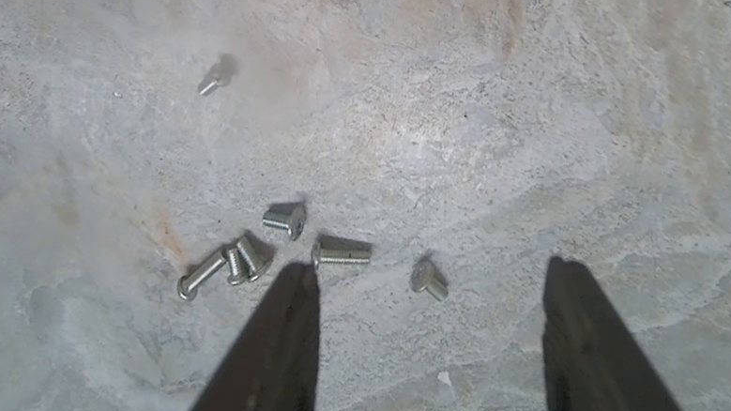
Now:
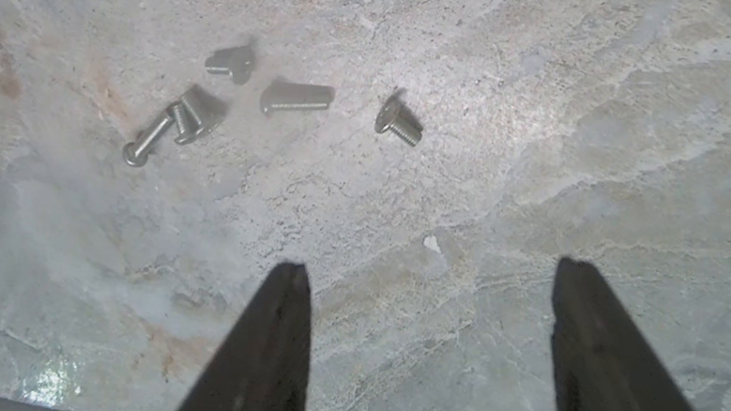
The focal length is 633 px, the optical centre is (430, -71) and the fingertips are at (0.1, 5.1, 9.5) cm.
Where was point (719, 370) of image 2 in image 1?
out of view
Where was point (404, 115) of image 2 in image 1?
[433, 273]
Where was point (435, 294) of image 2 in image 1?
out of view
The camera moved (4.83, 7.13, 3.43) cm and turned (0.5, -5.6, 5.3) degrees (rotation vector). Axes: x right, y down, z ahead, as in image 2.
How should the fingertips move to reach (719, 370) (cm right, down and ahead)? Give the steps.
In image 1: out of view, so can't triangulate
Depth by eye ≈ 22.4 cm
Right of the camera ≈ 10.3 cm
Down from the camera ≈ 14.5 cm
From the fingertips = (right, down, depth) - fingertips = (10.3, 14.5, 22.4) - (0.1, 5.1, 9.5) = (10.2, 9.4, 12.9) cm
Between the fingers? no
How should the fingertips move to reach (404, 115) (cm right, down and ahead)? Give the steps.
In image 1: (433, 273)
Lens distortion: small, but non-square pixels can throw off triangulation
Depth by eye ≈ 22.2 cm
Right of the camera ≈ -0.9 cm
Down from the camera ≈ 6.1 cm
From the fingertips = (right, down, depth) - fingertips = (-0.9, 6.1, 22.2) - (0.1, 5.1, 9.5) = (-1.0, 1.0, 12.7) cm
Between the fingers? no
